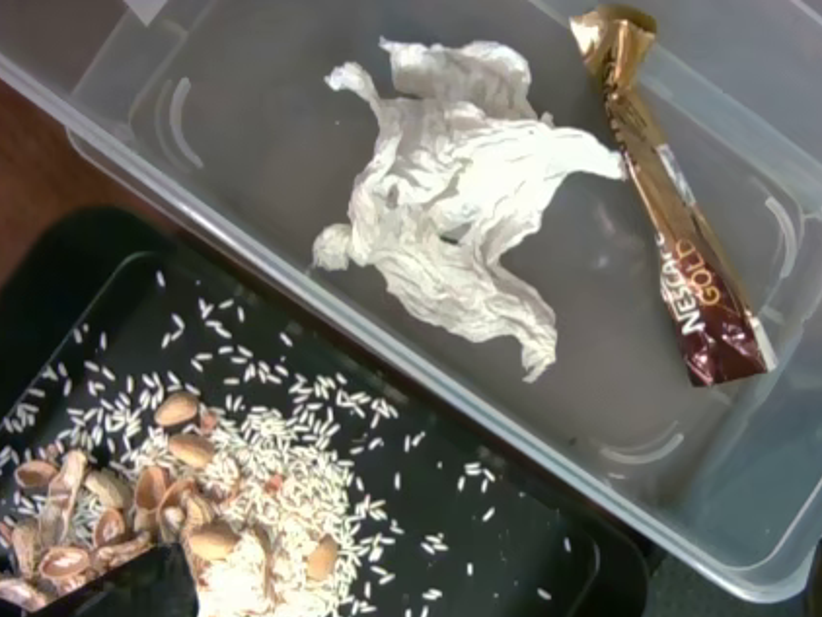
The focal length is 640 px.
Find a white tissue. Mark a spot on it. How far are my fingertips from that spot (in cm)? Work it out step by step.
Where the fingertips would meet: at (499, 576), depth ≈ 9.5 cm
White tissue: at (472, 164), depth ≈ 24.3 cm
Ahead = object depth − fingertip depth = 24.3 − 9.5 = 14.8 cm
Right of the fingertips ≈ -1.2 cm
Down from the fingertips ≈ -10.6 cm
Distance = √(ahead² + right² + down²) = √(14.8² + (-1.2)² + (-10.6)²) = 18.2 cm
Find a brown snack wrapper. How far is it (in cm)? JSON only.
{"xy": [727, 351], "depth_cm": 27.0}
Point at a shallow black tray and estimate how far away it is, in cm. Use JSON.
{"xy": [86, 289], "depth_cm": 26.5}
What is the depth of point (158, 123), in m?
0.27
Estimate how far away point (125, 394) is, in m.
0.27
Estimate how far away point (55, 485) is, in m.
0.26
